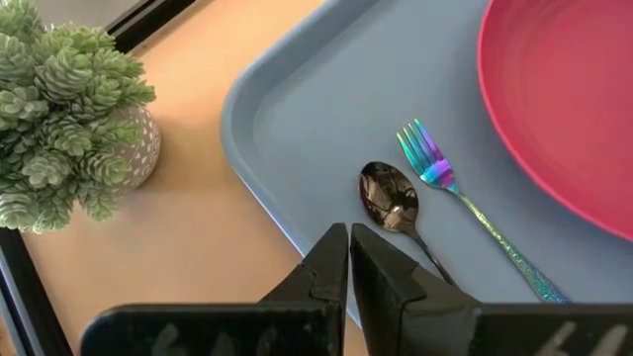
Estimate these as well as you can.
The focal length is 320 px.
From the look of it, point 344,44 is 31.7 cm from the camera.
From the look of it, point 476,257 is 25.7 cm from the camera.
Straight-line distance, point 531,230 to point 310,183: 18.4 cm.
The segment joining point 111,258 and point 344,44 has a length of 31.2 cm.
